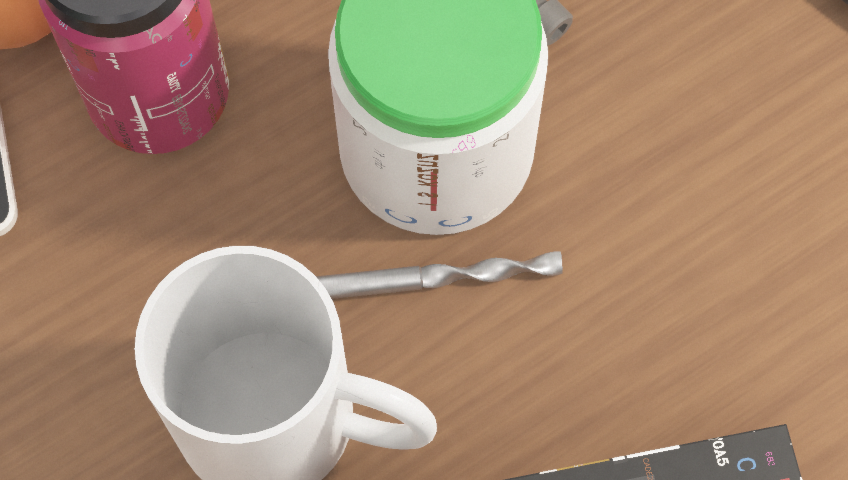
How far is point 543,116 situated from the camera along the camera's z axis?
2.385 ft

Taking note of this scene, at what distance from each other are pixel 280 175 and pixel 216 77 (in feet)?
0.172

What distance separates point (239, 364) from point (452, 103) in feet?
0.504

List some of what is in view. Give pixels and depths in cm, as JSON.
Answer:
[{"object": "mug", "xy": [259, 370], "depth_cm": 68.3}]

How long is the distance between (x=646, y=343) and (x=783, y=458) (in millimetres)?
83

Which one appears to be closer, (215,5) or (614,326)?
(614,326)

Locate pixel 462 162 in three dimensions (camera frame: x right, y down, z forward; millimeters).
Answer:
(15, -29, 632)

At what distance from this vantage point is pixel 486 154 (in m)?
0.633

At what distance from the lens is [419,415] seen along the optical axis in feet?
1.974

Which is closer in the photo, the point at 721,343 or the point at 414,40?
the point at 414,40

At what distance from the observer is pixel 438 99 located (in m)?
0.607

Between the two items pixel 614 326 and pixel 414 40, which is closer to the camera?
pixel 414 40

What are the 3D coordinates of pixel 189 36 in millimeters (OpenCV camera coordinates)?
(-91, -79, 642)

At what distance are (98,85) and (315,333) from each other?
0.130 meters

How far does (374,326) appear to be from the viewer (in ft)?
2.275

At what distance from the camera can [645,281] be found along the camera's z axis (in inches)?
27.57

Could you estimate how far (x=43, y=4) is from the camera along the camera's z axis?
2.068 feet

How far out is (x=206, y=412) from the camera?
676 mm
